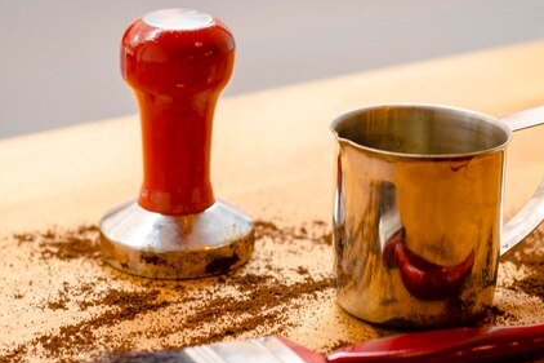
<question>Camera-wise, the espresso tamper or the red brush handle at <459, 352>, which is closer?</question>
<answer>the red brush handle</answer>
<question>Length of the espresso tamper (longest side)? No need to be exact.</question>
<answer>approximately 104 millimeters</answer>
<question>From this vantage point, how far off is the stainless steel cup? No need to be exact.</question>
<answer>approximately 531 millimeters</answer>
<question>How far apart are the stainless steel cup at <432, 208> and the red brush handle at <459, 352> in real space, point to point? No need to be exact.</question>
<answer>approximately 50 millimeters</answer>
